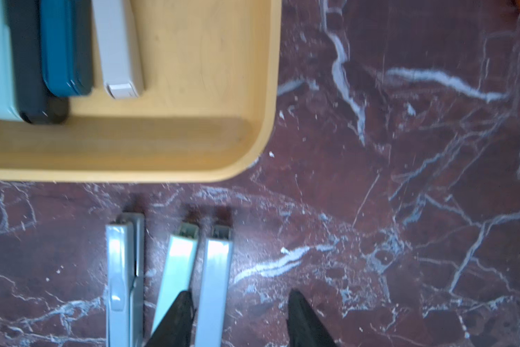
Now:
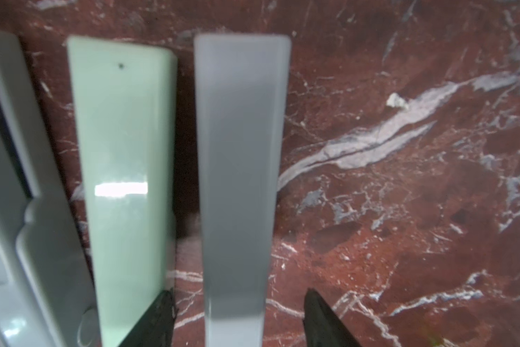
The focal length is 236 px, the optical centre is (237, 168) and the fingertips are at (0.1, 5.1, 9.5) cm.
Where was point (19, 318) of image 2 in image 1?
[121, 328]
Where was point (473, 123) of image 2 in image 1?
[319, 263]
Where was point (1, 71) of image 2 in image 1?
[139, 230]
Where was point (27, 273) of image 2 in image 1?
[130, 308]
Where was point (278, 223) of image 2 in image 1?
[233, 300]
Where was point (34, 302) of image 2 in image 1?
[128, 321]
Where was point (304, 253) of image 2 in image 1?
[246, 316]
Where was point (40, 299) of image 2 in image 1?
[131, 321]
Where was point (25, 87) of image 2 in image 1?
[143, 233]
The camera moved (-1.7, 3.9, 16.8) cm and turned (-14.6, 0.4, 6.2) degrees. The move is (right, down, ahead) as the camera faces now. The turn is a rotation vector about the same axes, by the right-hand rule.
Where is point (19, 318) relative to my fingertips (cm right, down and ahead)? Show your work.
Match in image 1: (121, 328)
Lens distortion: small
With the camera's turn undone = (121, 328) rotated by (14.6, -0.4, -6.2) degrees = (147, 262)
Parallax in x = 147 − 19 = 128 px
Pixels from centre = 147 − 237 = -90 px
Depth = (focal length × move right − pixels from centre × move ahead) ÷ parallax = (236 × (-1.7) − (-90) × 16.8) ÷ 128 = (-401.2 − (-1512)) ÷ 128 = 1110.8 ÷ 128 = 8.7 cm
Right of the camera ≈ -8.1 cm
Down from the camera ≈ 5.2 cm
From the fingertips = (right, down, depth) − fingertips = (-8.1, 5.2, 8.7) − (0.1, 5.1, 9.5) = (-8.2, 0.1, -0.8) cm
Between the fingers? no
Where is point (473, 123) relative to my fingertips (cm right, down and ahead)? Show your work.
Match in image 1: (319, 263)
Lens distortion: small
With the camera's turn undone = (319, 263) rotated by (14.6, -0.4, -6.2) degrees = (318, 190)
Parallax in x = 318 − 473 = -155 px
Pixels from centre = 318 − 237 = 81 px
Depth = (focal length × move right − pixels from centre × move ahead) ÷ parallax = (236 × (-1.7) − 81 × 16.8) ÷ (-155) = (-401.2 − 1360.8) ÷ (-155) = -1762 ÷ (-155) = 11.4 cm
Right of the camera ≈ 11.5 cm
Down from the camera ≈ -2.0 cm
From the fingertips = (right, down, depth) − fingertips = (11.5, -2.0, 11.4) − (0.1, 5.1, 9.5) = (11.4, -7.1, 1.9) cm
Between the fingers? no
